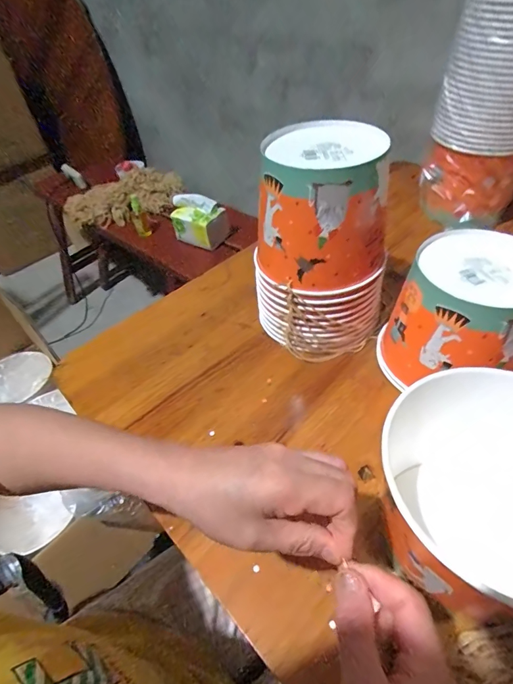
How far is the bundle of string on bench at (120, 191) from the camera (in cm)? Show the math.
Edge pixels: (66, 215), (181, 179)
Real size ≈ 38.8 cm
Size in pixels = √((181 − 66)² + (215 − 179)²) = 121 px
Focal length ≈ 380 px
Distance = focal length × real size ÷ size in pixels = 380 × 38.8 ÷ 121 = 121.9 cm
